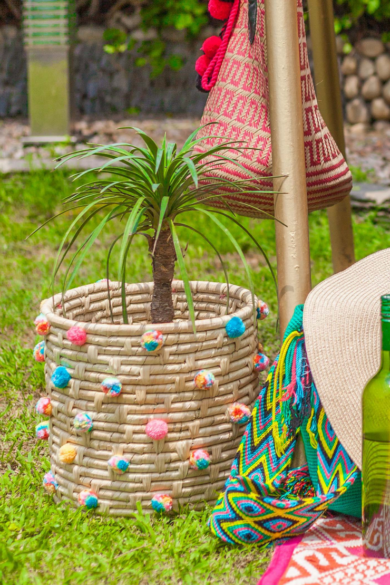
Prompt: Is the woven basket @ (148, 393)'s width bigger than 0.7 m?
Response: Nope

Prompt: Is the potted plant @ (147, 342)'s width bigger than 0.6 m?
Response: Nope

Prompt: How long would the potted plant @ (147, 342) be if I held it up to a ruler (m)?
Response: Somewhere around 0.49 m.

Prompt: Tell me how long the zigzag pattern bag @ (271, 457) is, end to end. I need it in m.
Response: About 0.31 m.

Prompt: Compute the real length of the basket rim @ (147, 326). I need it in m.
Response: Approximately 0.29 m.

